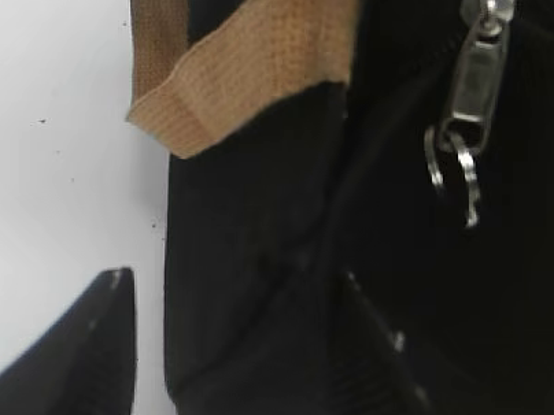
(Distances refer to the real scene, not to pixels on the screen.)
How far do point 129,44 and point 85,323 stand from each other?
31.4cm

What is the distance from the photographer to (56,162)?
1.173 feet

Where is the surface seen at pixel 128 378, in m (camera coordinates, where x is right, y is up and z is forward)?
(-0.025, -0.029, 0.116)

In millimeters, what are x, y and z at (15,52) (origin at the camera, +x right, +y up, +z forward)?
(-156, 92, 386)

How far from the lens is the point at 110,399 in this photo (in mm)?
100

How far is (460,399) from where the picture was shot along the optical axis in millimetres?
84

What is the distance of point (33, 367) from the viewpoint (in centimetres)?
8.5

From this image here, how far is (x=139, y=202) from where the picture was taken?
346 millimetres

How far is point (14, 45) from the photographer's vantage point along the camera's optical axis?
0.389m

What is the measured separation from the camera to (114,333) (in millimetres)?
100

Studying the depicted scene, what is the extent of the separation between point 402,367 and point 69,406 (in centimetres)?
4.1

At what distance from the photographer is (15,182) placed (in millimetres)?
355

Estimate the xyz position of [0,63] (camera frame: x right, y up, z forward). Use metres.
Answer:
(-0.164, 0.085, 0.384)

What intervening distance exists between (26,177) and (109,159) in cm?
4.6

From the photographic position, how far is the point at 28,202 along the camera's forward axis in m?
0.350
